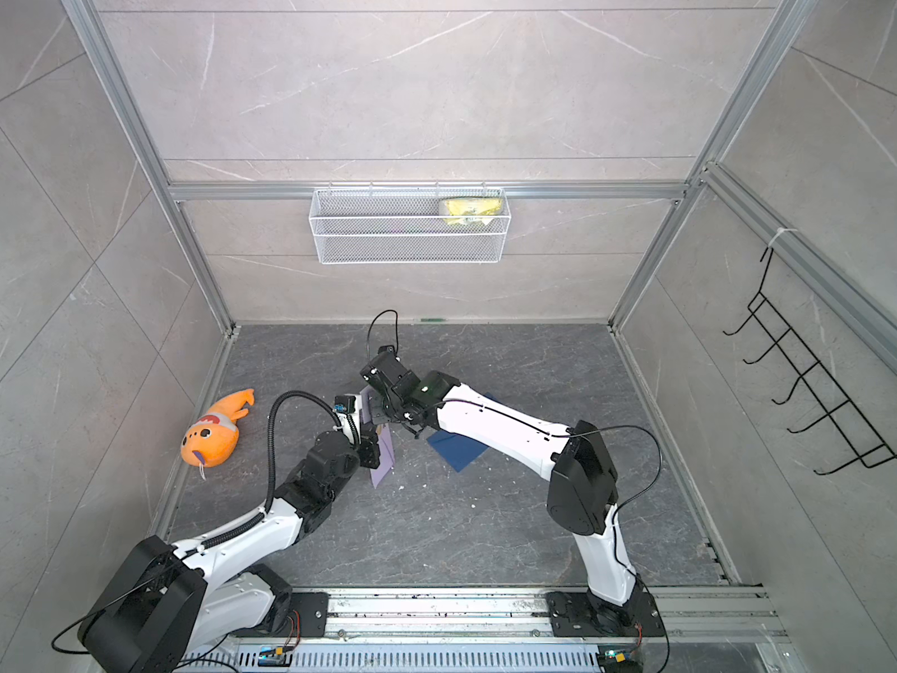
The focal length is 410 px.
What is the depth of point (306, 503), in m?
0.627
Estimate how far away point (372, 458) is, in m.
0.752
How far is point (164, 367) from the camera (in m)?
0.967
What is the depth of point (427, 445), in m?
0.977
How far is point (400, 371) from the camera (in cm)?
67.2
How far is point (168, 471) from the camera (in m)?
0.987
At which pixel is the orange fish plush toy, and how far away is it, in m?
(209, 441), 0.883 m
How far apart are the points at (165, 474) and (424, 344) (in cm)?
73.7
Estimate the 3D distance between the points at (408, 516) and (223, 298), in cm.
81.8
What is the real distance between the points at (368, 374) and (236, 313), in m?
0.745
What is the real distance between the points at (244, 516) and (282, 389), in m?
0.563
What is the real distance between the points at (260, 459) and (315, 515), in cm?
38.4
